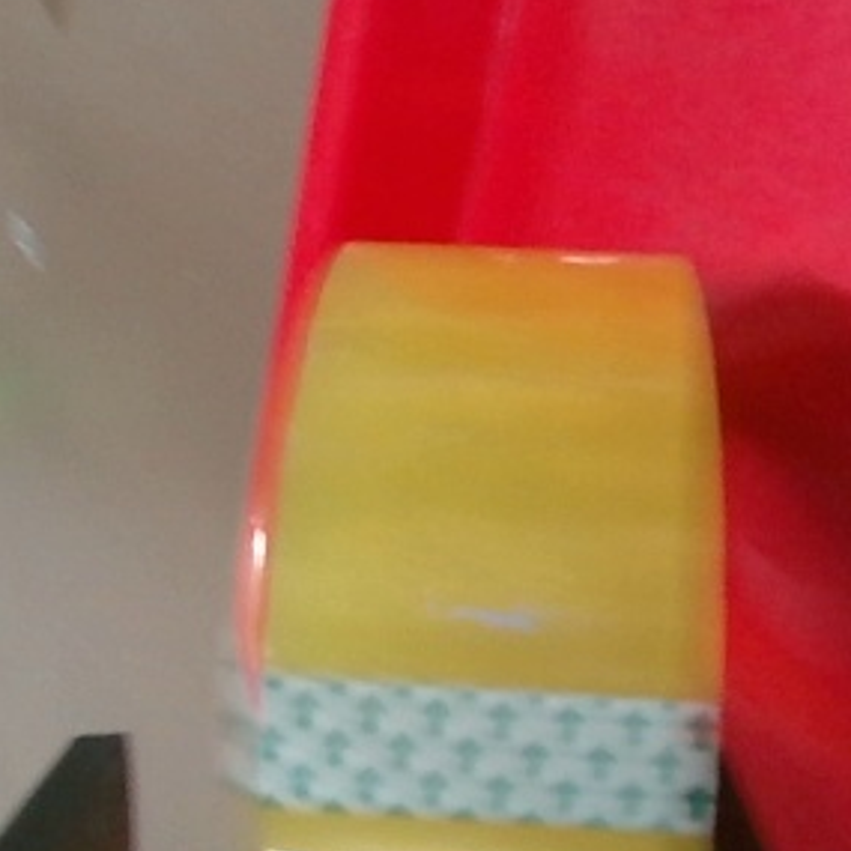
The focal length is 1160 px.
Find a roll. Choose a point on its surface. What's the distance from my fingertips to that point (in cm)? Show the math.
Where the fingertips would meet: at (406, 789), depth: about 16.4 cm
Roll: at (485, 631), depth: about 12.5 cm
Ahead = object depth - fingertip depth = 12.5 - 16.4 = -3.9 cm
Right of the fingertips: about 1.1 cm
Down from the fingertips: about -3.1 cm
Total distance = sqrt(ahead^2 + right^2 + down^2) = sqrt((-3.9)^2 + 1.1^2 + (-3.1)^2) = 5.1 cm
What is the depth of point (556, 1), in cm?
22.9
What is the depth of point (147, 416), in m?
0.414
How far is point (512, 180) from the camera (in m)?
0.245
